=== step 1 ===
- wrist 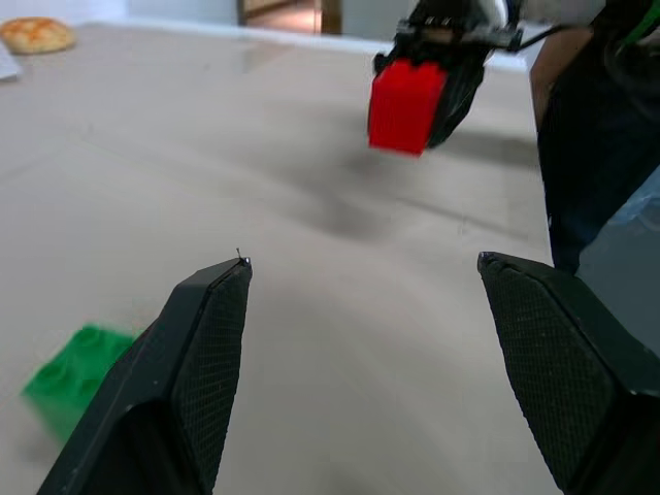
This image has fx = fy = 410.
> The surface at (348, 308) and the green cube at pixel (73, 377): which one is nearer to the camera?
The green cube at pixel (73, 377).
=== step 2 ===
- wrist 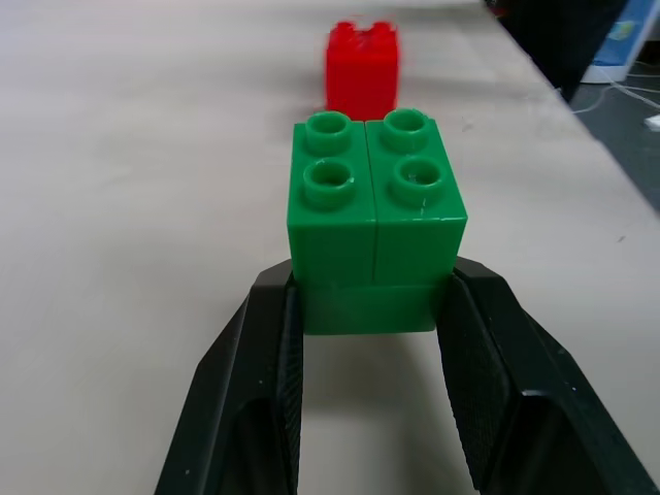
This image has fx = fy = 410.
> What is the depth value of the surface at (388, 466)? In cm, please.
8.5 cm.
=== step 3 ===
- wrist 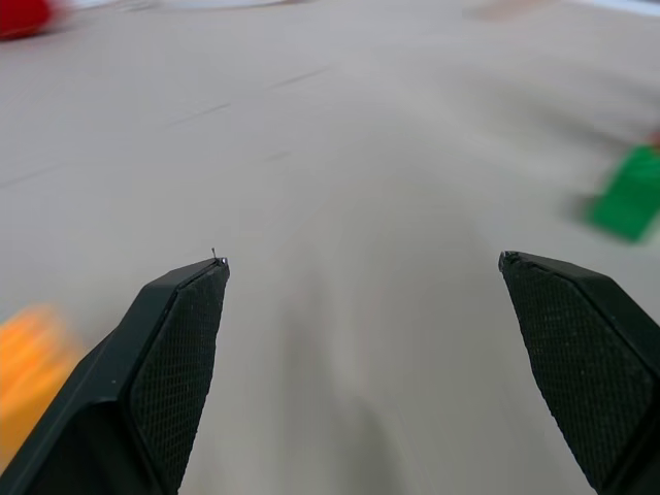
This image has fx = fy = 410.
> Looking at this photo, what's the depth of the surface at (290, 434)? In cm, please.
14.0 cm.
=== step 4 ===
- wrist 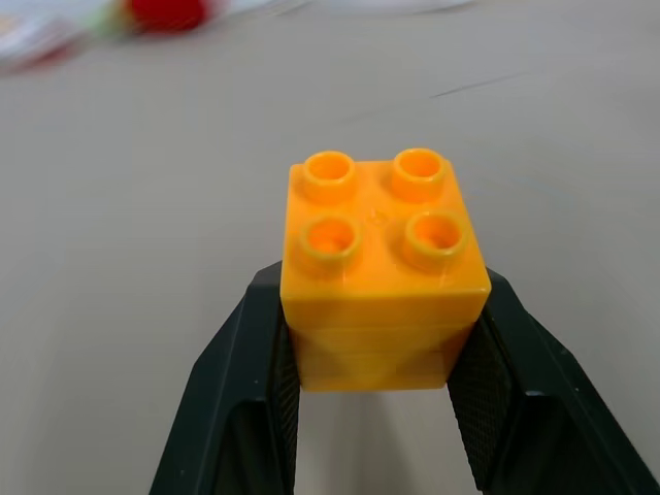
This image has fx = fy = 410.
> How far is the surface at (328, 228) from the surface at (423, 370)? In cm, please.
3.5 cm.
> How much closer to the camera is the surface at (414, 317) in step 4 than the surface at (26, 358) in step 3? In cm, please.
5.6 cm.
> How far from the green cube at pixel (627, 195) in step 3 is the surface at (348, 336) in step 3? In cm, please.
16.1 cm.
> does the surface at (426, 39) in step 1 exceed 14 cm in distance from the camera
Yes.
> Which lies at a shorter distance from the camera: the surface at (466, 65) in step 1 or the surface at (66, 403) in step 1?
The surface at (66, 403) in step 1.
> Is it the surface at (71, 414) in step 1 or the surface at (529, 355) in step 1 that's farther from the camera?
The surface at (71, 414) in step 1.
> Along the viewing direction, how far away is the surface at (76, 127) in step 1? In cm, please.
36.9 cm.
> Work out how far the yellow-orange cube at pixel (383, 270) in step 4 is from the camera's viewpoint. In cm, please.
6.6 cm.
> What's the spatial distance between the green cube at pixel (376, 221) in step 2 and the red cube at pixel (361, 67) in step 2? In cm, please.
10.6 cm.
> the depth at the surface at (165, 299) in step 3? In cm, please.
7.1 cm.
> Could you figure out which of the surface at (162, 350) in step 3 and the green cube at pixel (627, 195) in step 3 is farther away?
The green cube at pixel (627, 195) in step 3.
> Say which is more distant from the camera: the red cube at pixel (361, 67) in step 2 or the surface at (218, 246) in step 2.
The red cube at pixel (361, 67) in step 2.
